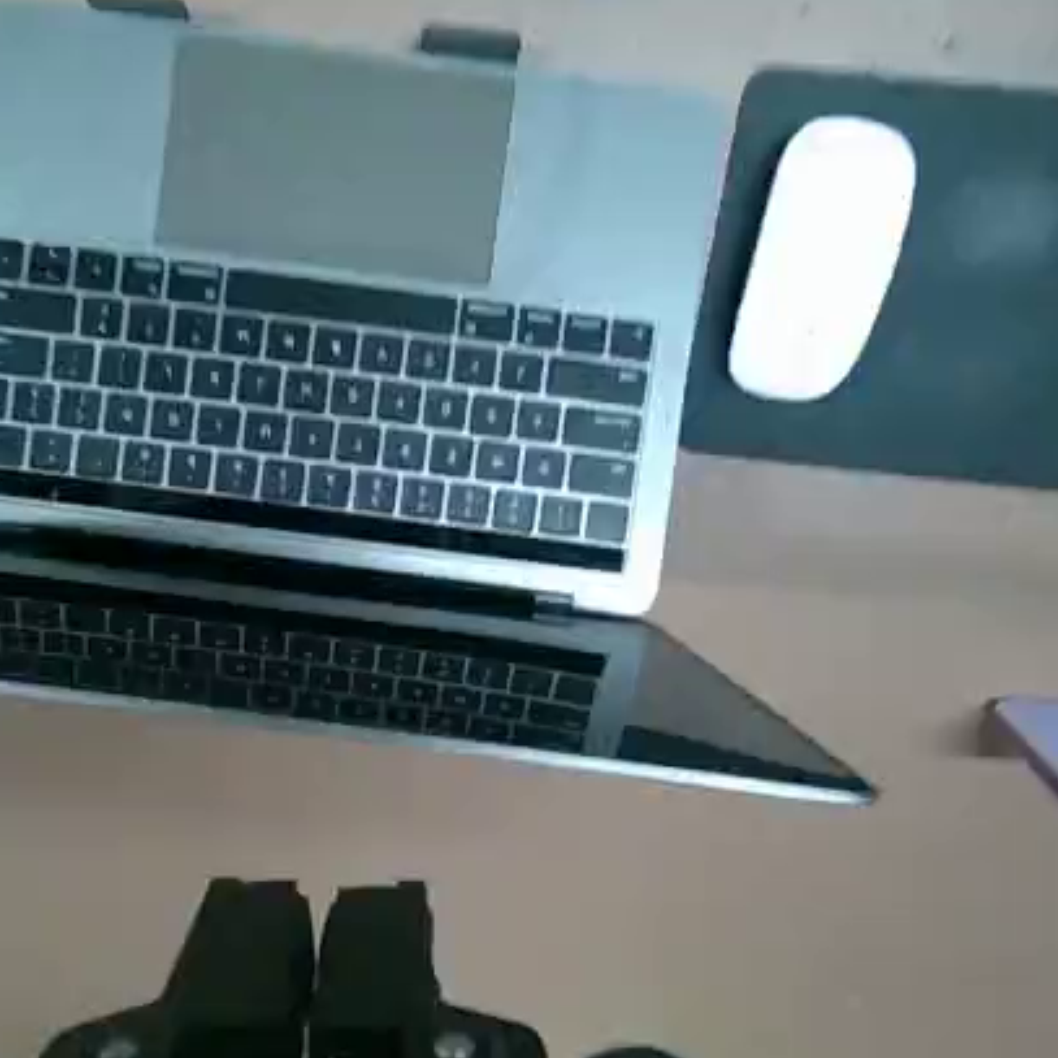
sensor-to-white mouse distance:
41.2 centimetres
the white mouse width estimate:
5.8 centimetres
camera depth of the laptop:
40.4 centimetres
